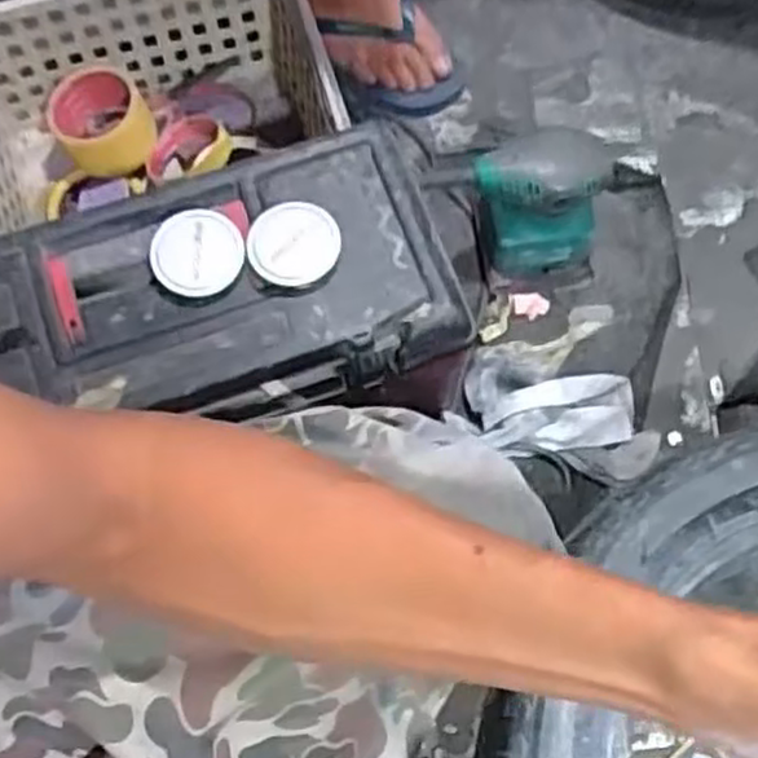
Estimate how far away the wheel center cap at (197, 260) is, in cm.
67.3
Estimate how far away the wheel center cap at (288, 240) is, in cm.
67.3
